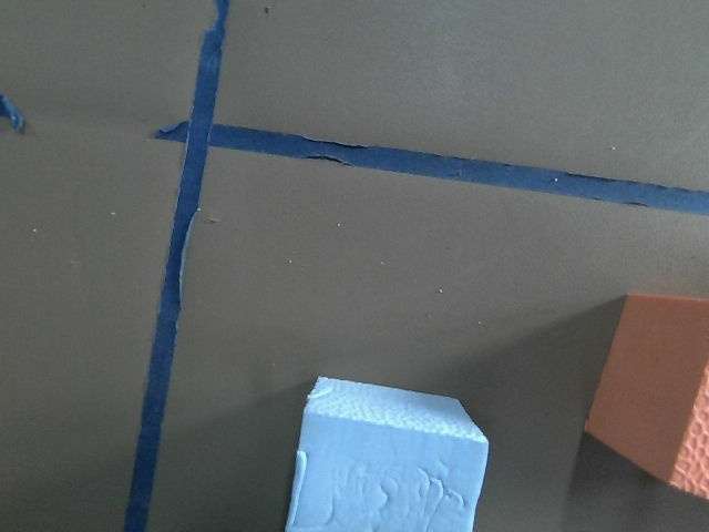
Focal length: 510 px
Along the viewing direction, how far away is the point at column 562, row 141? The camera is 0.217 metres from the point at column 562, row 141.
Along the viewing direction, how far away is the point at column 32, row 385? The camera is 0.222 metres from the point at column 32, row 385.
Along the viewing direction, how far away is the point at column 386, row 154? The camera is 0.219 metres from the point at column 386, row 154.
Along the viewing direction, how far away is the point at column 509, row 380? The camera is 0.215 metres from the point at column 509, row 380.
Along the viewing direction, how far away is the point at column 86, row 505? The camera is 0.220 metres from the point at column 86, row 505.
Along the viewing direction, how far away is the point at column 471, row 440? The camera is 0.159 metres from the point at column 471, row 440.
